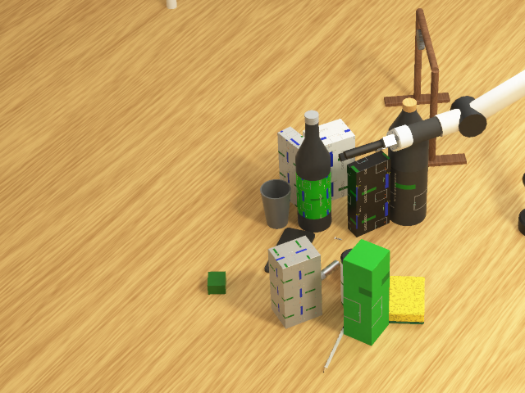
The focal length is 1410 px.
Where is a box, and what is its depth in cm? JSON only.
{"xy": [295, 282], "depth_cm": 284.5}
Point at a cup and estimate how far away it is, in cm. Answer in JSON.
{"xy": [276, 202], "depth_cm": 309.2}
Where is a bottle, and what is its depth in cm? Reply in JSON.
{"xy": [408, 173], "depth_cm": 304.4}
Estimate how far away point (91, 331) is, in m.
2.938
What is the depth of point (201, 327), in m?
2.930
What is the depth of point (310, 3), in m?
3.854
